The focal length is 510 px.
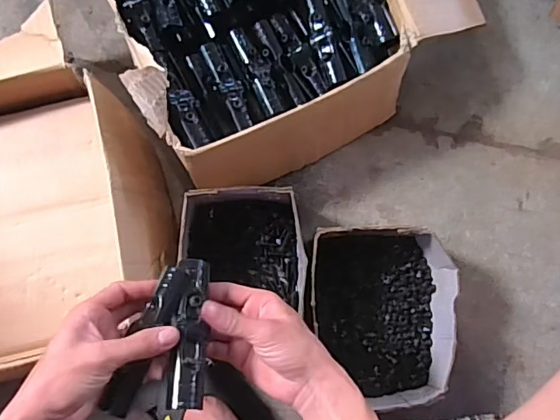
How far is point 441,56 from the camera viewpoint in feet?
2.401

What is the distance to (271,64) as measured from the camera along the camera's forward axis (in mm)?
656

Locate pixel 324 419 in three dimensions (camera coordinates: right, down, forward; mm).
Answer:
(39, 181, 444)

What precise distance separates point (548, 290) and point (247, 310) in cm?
44.0

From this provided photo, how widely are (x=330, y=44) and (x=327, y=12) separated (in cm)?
5.2

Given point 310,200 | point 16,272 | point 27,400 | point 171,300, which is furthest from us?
point 310,200

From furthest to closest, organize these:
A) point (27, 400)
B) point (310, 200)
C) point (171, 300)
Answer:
point (310, 200) → point (171, 300) → point (27, 400)

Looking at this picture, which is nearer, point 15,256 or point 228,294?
point 228,294

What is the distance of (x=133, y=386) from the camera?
427mm

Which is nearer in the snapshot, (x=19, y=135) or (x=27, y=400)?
(x=27, y=400)

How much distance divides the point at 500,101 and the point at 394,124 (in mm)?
157

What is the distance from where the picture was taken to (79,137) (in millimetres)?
633

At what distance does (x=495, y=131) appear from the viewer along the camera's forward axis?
72.6cm

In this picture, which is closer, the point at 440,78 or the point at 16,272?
the point at 16,272

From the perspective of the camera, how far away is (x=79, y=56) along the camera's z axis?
29.53 inches

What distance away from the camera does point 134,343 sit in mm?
411

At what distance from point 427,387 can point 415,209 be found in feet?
0.758

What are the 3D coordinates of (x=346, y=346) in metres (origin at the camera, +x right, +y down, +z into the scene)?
(0.084, 0.172, 0.645)

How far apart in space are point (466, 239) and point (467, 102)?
0.199m

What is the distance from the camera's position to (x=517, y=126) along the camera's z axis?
0.730 m

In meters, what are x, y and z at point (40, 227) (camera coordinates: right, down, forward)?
(-0.290, 0.021, 0.618)

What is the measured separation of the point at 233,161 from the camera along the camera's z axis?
62.0 centimetres

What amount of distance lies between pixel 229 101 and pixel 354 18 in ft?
0.646
